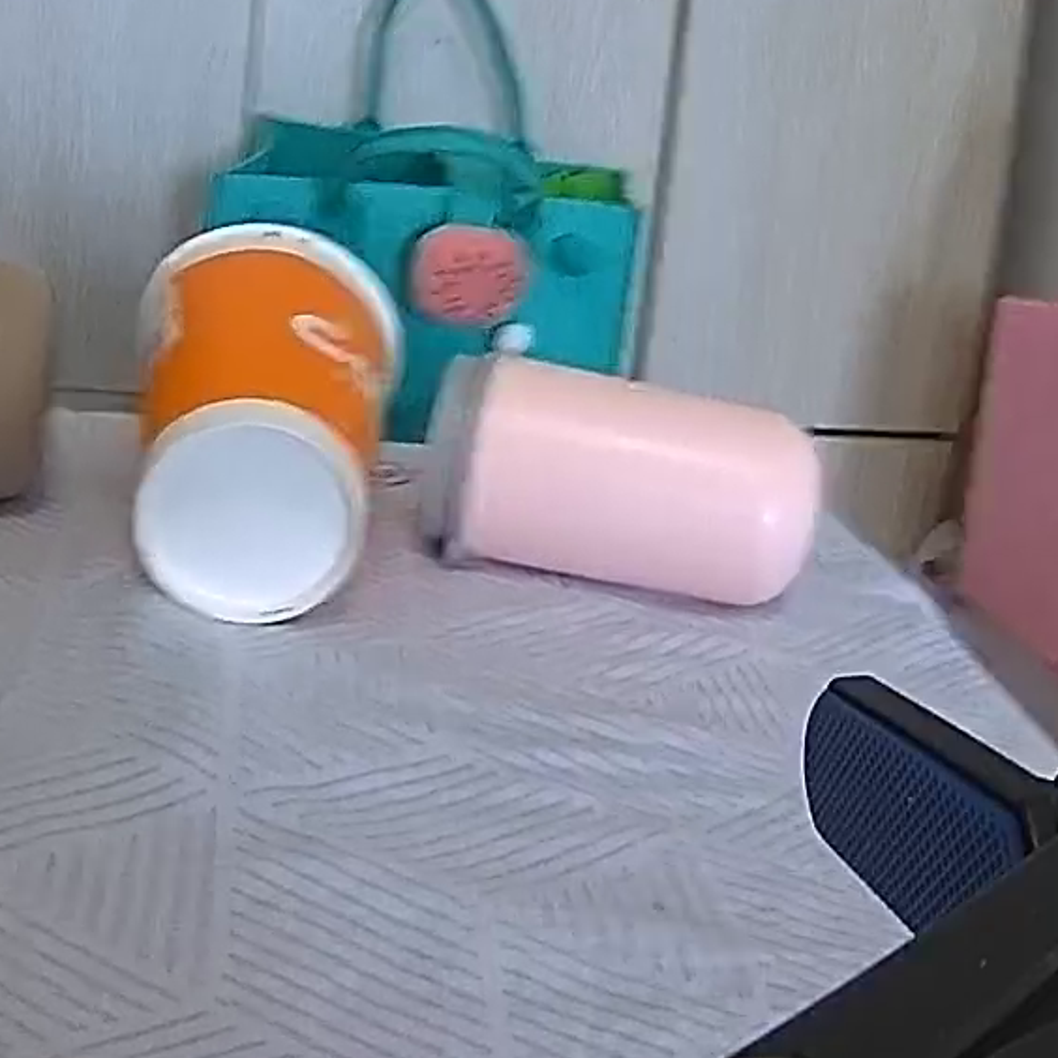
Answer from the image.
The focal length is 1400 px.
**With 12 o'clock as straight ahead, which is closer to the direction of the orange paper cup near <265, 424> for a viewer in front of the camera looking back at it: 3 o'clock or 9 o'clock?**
3 o'clock

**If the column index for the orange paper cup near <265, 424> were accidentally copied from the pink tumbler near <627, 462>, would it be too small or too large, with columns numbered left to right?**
too large

